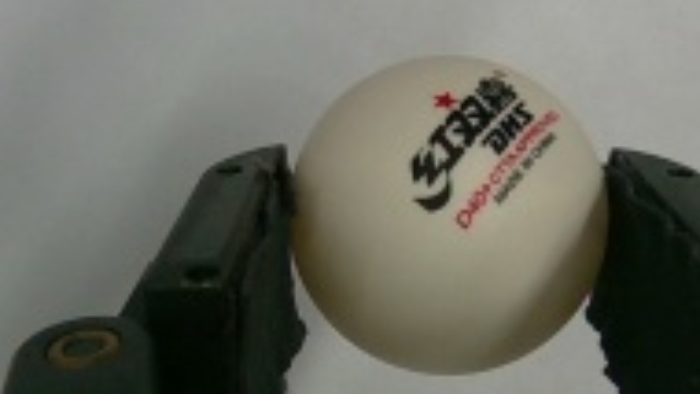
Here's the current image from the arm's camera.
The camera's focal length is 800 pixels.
(1) Tell me how far into the scene the white ball at (447,211) sits, measured from the camera. In centimeters, please. Return JSON.
Solution: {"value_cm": 9.0}
(2) How far is point (543,163) located from the white ball at (447,211)? In centimeters, please. Return JSON.
Solution: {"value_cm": 1.3}
(3) Where along the depth axis is point (300,248), counting from the camera? In centimeters, please. Return JSON.
Solution: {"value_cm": 10.1}
(4) Compare the depth of point (359,1) and point (193,392). Which is farther? Return JSON.
Solution: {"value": "point (359,1)"}
(5) From the camera, how far is point (351,311)? In centimeters, please. Return JSON.
Solution: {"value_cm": 9.7}
(6) When you look at this photo, can you tell me which of the two, point (543,163) or point (79,263), is positioned farther away from the camera that took it? Return JSON.
Solution: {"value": "point (79,263)"}
(7) Point (407,219) is how far from the camera? In centimeters, please. Return JSON.
Solution: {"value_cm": 9.1}
(8) Q: distance between point (300,248) and point (359,1)? In centimeters, please. Return JSON.
Solution: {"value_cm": 9.8}
